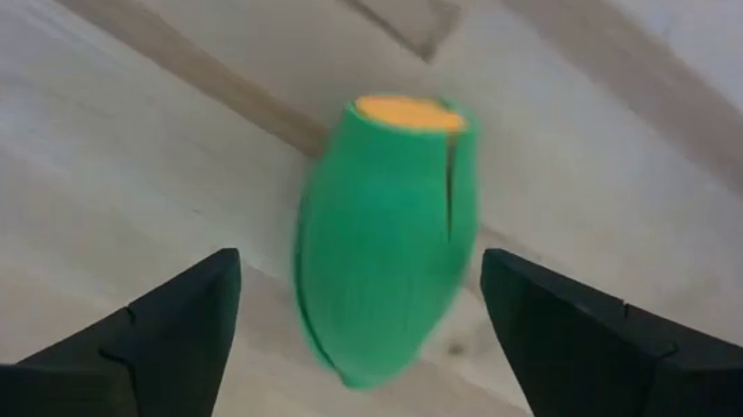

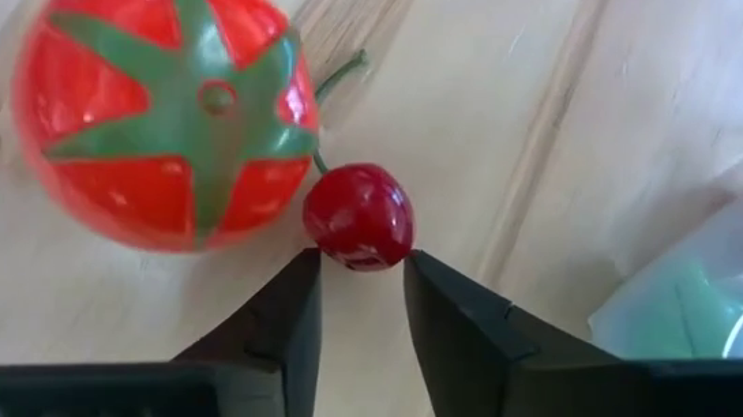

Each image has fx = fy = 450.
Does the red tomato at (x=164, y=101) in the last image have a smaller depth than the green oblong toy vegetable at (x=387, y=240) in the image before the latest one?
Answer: Yes
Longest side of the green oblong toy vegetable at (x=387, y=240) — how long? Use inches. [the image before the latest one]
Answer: 3.3
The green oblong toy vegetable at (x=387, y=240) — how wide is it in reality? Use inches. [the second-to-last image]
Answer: 1.9
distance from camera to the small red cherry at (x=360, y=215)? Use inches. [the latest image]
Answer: 4.0
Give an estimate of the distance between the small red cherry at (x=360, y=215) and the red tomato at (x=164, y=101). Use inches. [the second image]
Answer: 1.9
